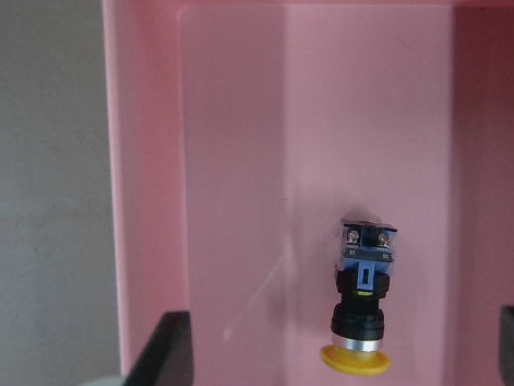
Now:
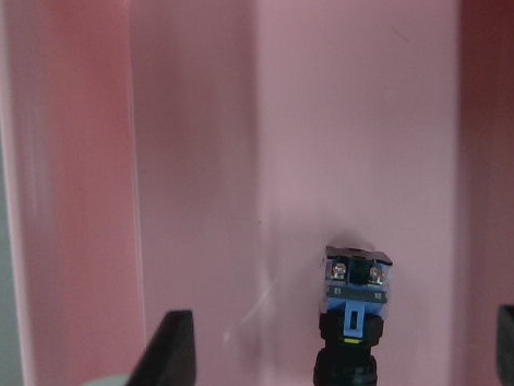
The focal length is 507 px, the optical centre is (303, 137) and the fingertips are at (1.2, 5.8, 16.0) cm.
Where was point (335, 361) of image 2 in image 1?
[350, 310]
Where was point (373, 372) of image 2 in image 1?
[381, 320]
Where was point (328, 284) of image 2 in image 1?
[344, 247]
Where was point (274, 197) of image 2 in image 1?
[298, 178]
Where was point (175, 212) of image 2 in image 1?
[215, 191]
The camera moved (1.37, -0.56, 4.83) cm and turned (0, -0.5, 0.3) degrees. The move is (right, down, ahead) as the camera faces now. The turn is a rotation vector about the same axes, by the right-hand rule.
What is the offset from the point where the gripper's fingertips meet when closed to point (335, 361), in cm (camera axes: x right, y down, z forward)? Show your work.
In image 1: (350, 310)
Lens distortion: small
Without the rotation = (350, 310) rotated by (0, 0.5, -0.3) degrees = (355, 310)
Parallax in y = 310 − 361 = -51 px
Pixels from centre = 310 − 137 = 173 px
Depth = (focal length × move down − pixels from centre × move ahead) / parallax = (507 × (-0.56) − 173 × 4.83) / (-51) = (-283.92 − 835.59) / (-51) = -1119.51 / (-51) = 22.0 cm
Right of the camera = (x − centre x) × depth / focal length = (335 − 303) × 22.0 / 507 = 1.4 cm
Down from the camera = (y − centre y) × depth / focal length = (361 − 137) × 22.0 / 507 = 9.7 cm
From the fingertips = (right, down, depth) − fingertips = (1.4, 9.7, 22.0) − (1.2, 5.8, 16.0) = (0.2, 3.9, 6.0) cm
If I closed now, would that point be between the fingertips? no
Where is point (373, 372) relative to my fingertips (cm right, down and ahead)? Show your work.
In image 1: (381, 320)
Lens distortion: small
Without the rotation = (381, 320) rotated by (0, 0.5, -0.3) degrees = (386, 320)
Parallax in y = 320 − 372 = -52 px
Pixels from centre = 320 − 137 = 183 px
Depth = (focal length × move down − pixels from centre × move ahead) / parallax = (507 × (-0.56) − 183 × 4.83) / (-52) = (-283.92 − 883.89) / (-52) = -1167.81 / (-52) = 22.5 cm
Right of the camera = (x − centre x) × depth / focal length = (373 − 303) × 22.5 / 507 = 3.1 cm
Down from the camera = (y − centre y) × depth / focal length = (372 − 137) × 22.5 / 507 = 10.4 cm
From the fingertips = (right, down, depth) − fingertips = (3.1, 10.4, 22.5) − (1.2, 5.8, 16.0) = (1.9, 4.6, 6.5) cm
If I closed now, would that point be between the fingertips? no
